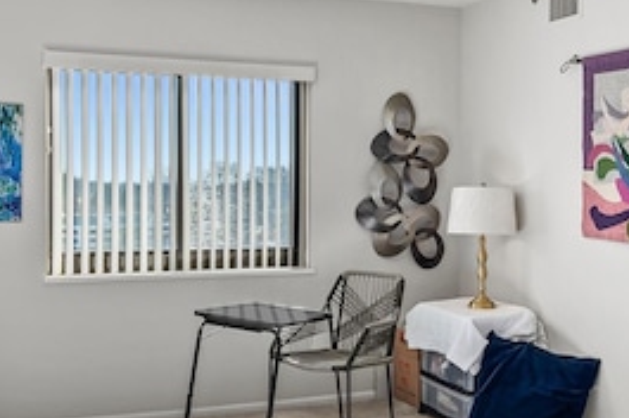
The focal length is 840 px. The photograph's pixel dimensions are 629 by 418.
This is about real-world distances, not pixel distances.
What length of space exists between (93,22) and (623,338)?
3.22 m

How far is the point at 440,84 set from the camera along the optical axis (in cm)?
536

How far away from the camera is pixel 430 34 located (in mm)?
5342

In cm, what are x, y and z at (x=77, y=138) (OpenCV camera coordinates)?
(-129, -39, 472)

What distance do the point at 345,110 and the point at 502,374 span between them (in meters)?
1.91

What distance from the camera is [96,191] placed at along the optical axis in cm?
477

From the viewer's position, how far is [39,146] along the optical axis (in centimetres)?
462

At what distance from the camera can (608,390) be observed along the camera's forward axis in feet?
13.1

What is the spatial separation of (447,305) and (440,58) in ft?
5.30

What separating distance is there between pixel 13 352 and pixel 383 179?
2336 mm

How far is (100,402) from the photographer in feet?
15.6

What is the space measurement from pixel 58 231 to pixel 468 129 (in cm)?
252

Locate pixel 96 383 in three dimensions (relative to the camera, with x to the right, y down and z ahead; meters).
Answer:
(-1.19, 0.96, 4.74)

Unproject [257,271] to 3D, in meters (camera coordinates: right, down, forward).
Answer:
(-0.33, 0.37, 5.01)

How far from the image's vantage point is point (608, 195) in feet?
12.9

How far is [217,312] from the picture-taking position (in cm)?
398

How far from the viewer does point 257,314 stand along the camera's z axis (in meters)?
3.94

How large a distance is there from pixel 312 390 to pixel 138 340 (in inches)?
42.7
